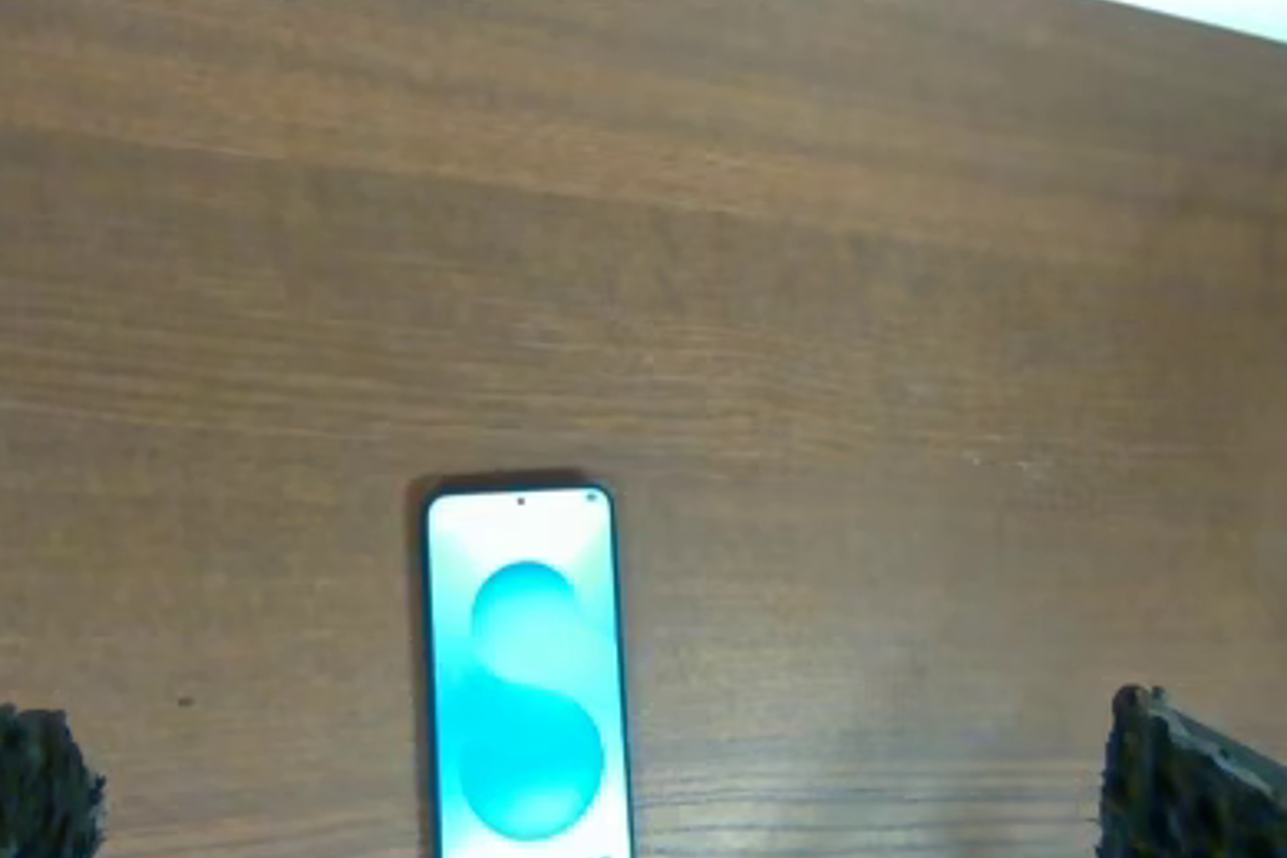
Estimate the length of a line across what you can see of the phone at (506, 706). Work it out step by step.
True span ~ 7.5 cm
Edges: (432, 710), (626, 700)
Span in the image = sqrt((626 - 432)**2 + (710 - 700)**2) = 194 px
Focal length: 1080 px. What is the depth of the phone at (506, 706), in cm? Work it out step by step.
Depth = focal length * true span / span in the image = 1080 * 7.5 / 194 = 41.8 cm
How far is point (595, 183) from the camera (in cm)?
45.4
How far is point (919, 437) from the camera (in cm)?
49.1
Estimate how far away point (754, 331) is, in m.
0.469
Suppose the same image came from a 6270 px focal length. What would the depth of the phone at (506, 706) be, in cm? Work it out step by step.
Depth = focal length * true span / span in the image = 6270 * 7.5 / 194 = 242.4 cm
